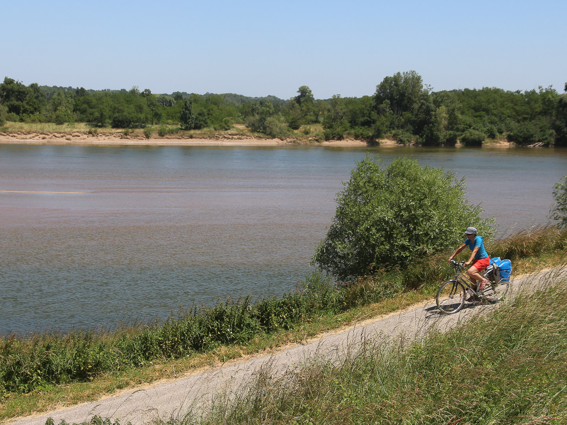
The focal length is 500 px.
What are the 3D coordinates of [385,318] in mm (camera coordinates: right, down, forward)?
(2219, 2311, 10935)

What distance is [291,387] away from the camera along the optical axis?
22.2ft

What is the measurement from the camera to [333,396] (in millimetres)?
6212

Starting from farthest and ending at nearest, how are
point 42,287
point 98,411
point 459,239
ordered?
point 42,287 > point 459,239 > point 98,411

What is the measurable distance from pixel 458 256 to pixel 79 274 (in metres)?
13.7

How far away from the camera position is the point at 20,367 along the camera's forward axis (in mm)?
9906

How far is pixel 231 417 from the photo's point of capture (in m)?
6.30

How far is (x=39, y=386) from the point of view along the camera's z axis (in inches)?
375

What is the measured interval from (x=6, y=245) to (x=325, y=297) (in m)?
16.8

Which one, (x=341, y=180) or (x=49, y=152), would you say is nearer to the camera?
(x=341, y=180)

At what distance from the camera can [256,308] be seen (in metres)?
12.3

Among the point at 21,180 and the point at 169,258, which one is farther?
the point at 21,180

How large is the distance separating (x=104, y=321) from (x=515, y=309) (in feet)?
36.2

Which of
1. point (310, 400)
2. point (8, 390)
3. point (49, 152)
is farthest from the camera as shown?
point (49, 152)

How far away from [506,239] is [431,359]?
1075 centimetres

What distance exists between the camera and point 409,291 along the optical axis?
42.5ft

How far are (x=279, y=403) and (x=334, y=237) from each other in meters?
10.3

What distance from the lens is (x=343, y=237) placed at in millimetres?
15916

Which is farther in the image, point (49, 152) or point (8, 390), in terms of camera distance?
point (49, 152)

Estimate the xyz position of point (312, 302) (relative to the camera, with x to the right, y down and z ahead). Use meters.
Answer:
(0.74, 2.31, 12.93)

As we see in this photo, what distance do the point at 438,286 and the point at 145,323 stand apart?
26.1ft

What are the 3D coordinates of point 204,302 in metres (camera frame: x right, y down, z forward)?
(-2.49, 2.84, 15.91)

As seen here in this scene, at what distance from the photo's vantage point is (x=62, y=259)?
68.4ft
